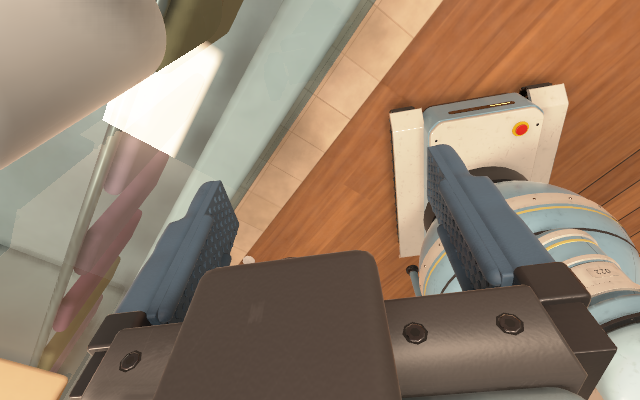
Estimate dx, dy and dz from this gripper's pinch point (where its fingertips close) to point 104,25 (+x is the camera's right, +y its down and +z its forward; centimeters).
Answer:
(-9.9, -7.2, -1.1)

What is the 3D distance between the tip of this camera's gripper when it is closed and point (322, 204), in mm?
1265

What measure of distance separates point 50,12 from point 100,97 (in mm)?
40

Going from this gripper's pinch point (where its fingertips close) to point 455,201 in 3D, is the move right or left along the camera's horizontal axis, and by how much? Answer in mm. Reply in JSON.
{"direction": "right", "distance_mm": 43}

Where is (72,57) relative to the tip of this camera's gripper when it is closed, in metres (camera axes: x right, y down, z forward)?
(-0.099, -0.050, -0.031)

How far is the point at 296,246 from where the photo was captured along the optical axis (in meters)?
1.566

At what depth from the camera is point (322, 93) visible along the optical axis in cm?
112.2

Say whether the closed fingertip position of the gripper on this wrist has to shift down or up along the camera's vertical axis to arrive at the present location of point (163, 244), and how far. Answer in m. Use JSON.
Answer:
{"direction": "down", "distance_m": 0.022}

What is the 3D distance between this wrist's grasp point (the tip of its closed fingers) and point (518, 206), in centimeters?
78.0

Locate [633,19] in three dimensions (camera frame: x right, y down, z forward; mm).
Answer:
(961, -553, 1009)

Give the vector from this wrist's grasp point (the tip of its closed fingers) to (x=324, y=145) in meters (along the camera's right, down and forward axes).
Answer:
(0.014, -0.199, 1.076)

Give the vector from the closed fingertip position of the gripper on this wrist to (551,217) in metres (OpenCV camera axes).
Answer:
(0.520, 0.045, 0.586)

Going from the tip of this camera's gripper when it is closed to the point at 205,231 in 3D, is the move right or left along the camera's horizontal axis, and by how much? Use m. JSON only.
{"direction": "left", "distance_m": 0.047}

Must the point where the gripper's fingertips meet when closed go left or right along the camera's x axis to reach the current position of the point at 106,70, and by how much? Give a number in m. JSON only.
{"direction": "left", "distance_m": 0.100}

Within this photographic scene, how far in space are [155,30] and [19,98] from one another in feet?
0.352

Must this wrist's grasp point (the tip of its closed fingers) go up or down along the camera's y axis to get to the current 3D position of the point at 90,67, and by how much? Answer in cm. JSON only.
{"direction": "up", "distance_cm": 5.0}

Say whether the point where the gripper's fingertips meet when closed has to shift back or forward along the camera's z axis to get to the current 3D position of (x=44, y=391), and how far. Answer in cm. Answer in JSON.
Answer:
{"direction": "forward", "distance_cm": 27.2}

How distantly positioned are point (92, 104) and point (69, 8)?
0.039 metres

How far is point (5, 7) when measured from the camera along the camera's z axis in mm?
105

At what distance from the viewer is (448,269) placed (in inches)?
32.61
